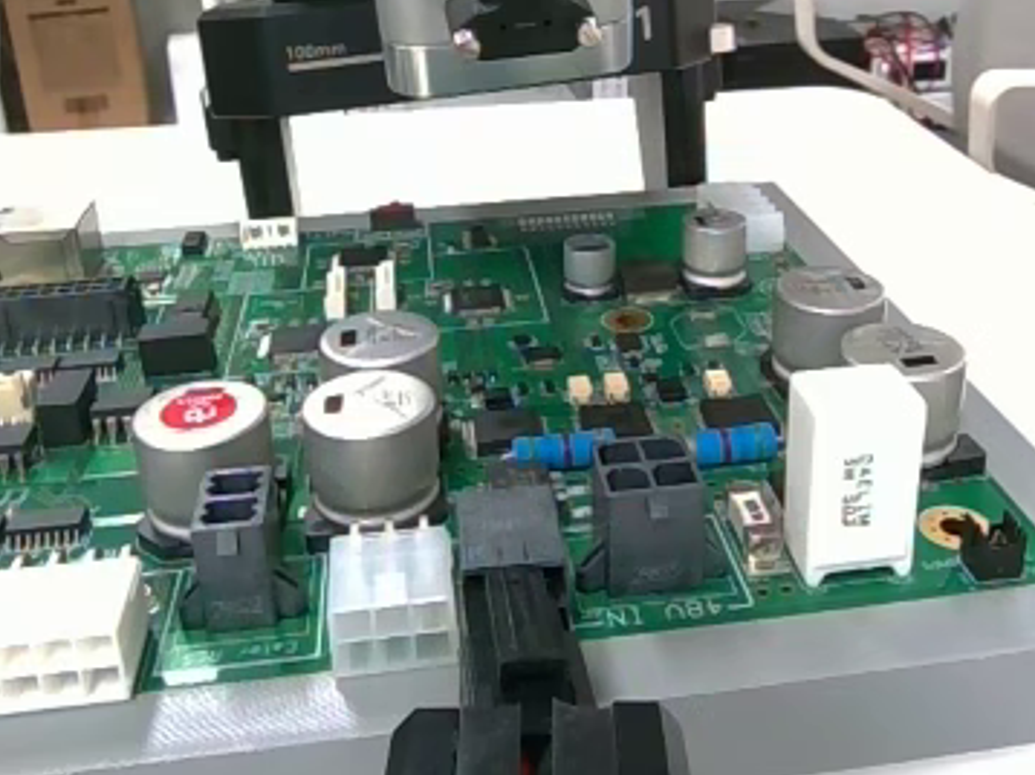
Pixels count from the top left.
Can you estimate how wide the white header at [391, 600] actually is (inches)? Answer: 0.6 in or so.
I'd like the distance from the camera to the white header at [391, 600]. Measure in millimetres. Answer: 137 mm or so.
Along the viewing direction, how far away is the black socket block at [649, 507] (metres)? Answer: The camera is 0.148 m from the black socket block at [649, 507].
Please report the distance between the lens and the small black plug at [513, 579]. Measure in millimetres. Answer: It's 133 mm away.
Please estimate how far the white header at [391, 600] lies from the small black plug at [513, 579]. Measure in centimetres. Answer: Around 1.6 cm, point to point.
